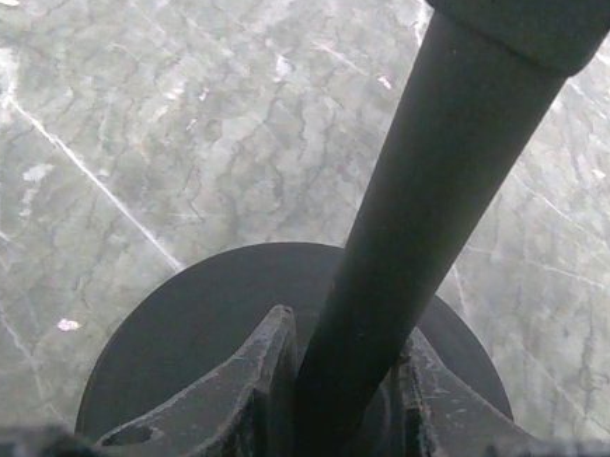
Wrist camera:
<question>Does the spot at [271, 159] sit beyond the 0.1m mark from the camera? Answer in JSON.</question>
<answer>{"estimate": true}</answer>
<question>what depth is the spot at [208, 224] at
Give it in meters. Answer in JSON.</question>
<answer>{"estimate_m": 0.198}</answer>
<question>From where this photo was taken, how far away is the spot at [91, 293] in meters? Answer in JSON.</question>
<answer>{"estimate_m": 0.175}</answer>
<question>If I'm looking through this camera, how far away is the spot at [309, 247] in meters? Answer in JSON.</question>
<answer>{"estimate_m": 0.196}</answer>
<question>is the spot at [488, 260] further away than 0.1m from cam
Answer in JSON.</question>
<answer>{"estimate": true}</answer>
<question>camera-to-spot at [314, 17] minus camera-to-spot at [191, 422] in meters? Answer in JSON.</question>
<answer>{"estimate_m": 0.199}</answer>
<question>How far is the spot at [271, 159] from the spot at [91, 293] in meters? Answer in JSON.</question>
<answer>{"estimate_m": 0.079}</answer>
